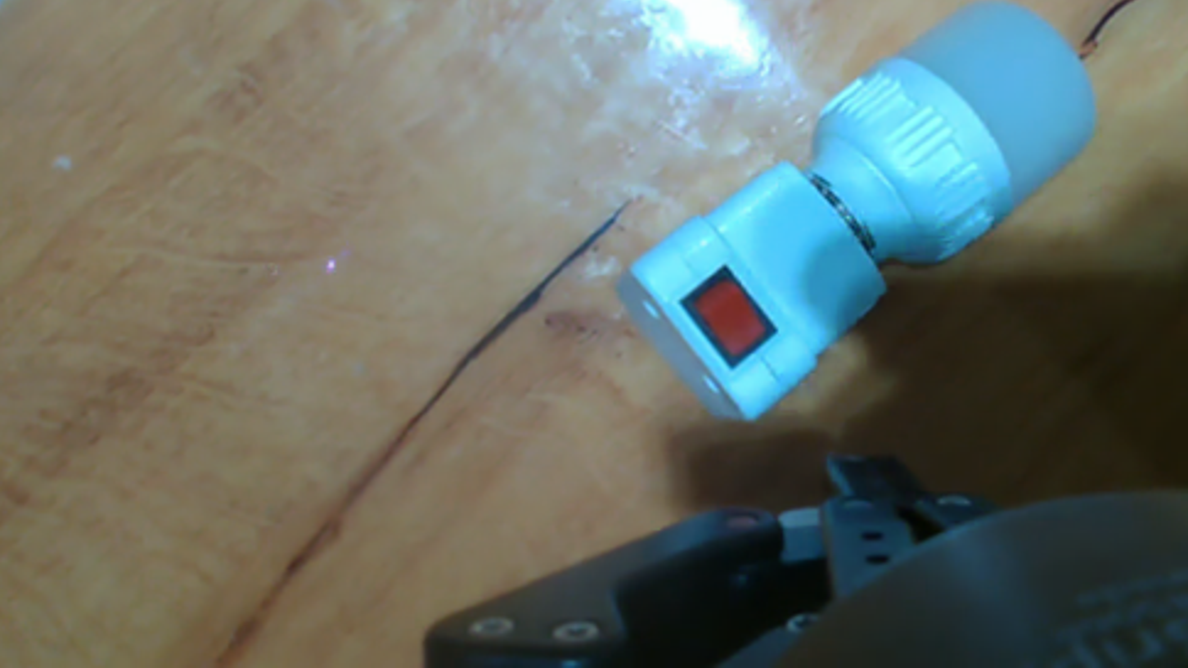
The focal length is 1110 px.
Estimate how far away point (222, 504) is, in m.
0.330
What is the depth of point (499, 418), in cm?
32.2
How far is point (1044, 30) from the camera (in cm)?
26.0
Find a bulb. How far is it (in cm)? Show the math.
Pixel: (946, 136)
Edges: (667, 362), (1061, 41)
Span in pixels = sqrt((1061 - 667)^2 + (362 - 41)^2) = 508 px
Real span: about 11.9 cm
Distance = focal length * real span / span in pixels = 1110 * 11.9 / 508 = 26.0 cm
